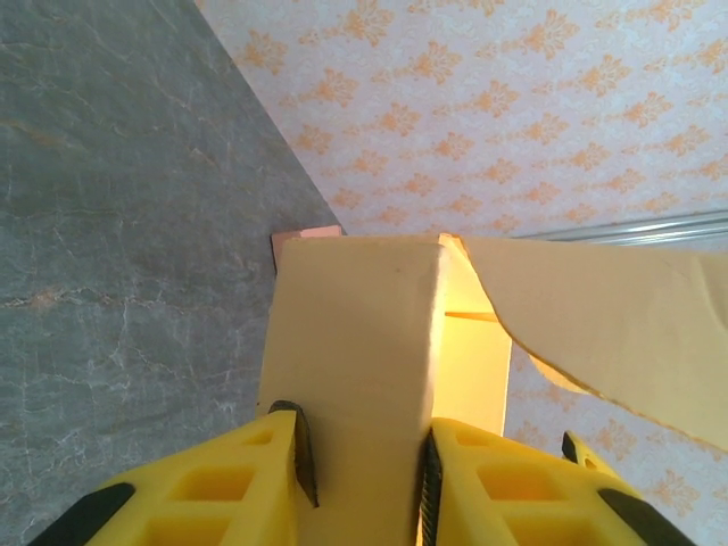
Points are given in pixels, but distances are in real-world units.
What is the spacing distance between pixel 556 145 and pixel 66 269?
0.604m

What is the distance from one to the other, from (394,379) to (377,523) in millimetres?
26

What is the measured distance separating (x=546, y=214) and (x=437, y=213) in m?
0.188

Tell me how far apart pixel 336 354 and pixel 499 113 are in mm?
575

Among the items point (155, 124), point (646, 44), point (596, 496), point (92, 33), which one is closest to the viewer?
point (596, 496)

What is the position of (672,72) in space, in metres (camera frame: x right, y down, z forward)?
(0.364, -0.234, 0.513)

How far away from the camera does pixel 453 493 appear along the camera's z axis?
63mm

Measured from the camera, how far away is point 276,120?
0.599 metres

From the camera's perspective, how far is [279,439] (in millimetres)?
79

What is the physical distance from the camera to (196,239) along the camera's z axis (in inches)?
16.20

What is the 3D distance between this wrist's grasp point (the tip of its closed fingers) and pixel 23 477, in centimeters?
25.2

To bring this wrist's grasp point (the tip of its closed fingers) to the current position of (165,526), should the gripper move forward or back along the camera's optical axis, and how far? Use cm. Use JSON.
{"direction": "back", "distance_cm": 3.5}

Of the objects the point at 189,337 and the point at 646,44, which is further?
the point at 646,44

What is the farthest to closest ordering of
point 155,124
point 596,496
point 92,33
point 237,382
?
point 237,382
point 155,124
point 92,33
point 596,496

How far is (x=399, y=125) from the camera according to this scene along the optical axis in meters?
0.605

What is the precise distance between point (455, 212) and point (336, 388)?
72.5cm

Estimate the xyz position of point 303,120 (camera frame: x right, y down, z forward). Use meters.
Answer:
(-0.074, -0.207, 0.600)

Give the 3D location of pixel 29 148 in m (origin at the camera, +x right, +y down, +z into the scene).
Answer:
(-0.199, -0.076, 0.267)

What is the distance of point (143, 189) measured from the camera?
355 millimetres

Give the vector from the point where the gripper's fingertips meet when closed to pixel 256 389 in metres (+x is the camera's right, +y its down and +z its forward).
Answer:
(-0.111, 0.090, 0.388)

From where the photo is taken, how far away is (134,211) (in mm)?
344

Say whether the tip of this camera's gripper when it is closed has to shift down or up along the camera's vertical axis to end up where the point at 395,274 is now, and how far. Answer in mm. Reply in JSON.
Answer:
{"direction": "up", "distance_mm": 35}

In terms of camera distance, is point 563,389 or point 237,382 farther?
point 563,389

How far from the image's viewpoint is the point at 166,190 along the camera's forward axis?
15.01 inches

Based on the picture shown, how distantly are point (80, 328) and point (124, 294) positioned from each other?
0.044 m

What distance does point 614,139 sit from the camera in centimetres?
60.9
